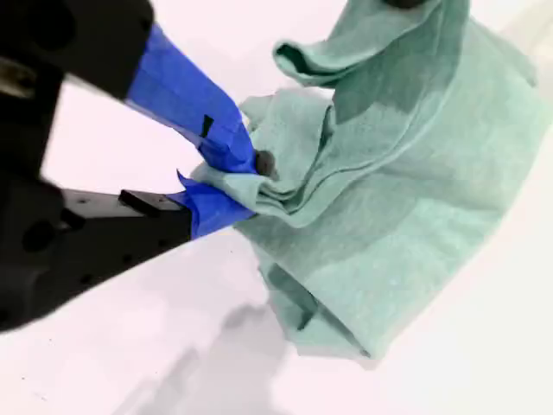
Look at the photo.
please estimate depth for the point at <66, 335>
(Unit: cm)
about 24.3cm
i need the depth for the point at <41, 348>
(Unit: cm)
about 24.8cm
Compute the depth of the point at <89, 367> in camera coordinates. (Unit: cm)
about 22.6cm
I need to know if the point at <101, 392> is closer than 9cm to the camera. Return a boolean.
false
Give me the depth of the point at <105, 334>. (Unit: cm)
about 22.9cm
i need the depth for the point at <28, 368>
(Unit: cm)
about 24.6cm
